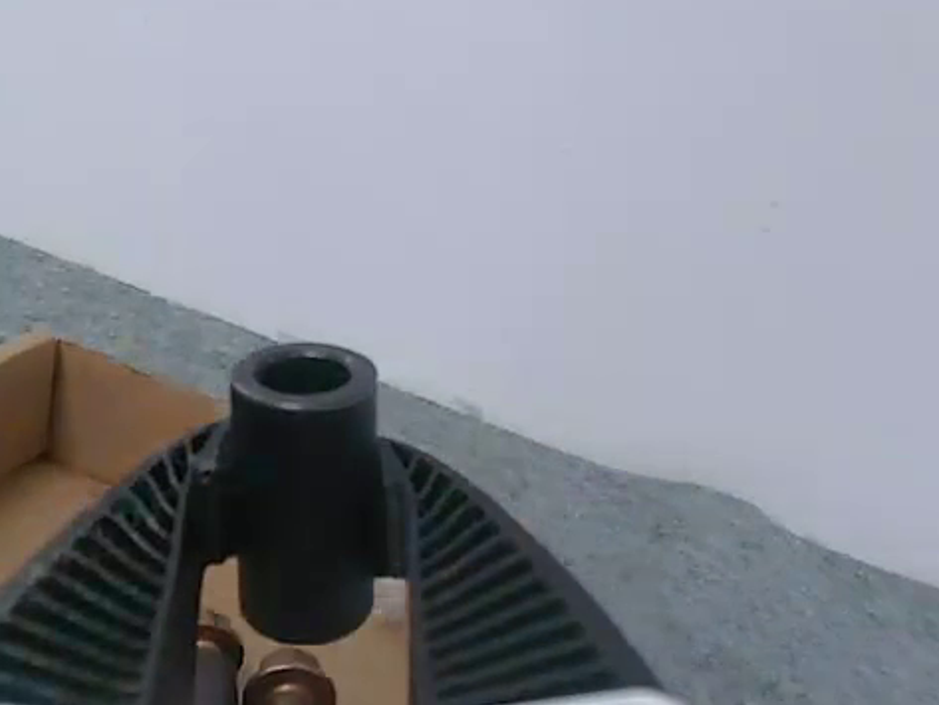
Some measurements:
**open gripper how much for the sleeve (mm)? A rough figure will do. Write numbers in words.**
twenty-one millimetres

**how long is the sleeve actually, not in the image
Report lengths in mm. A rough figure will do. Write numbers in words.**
thirty-nine millimetres

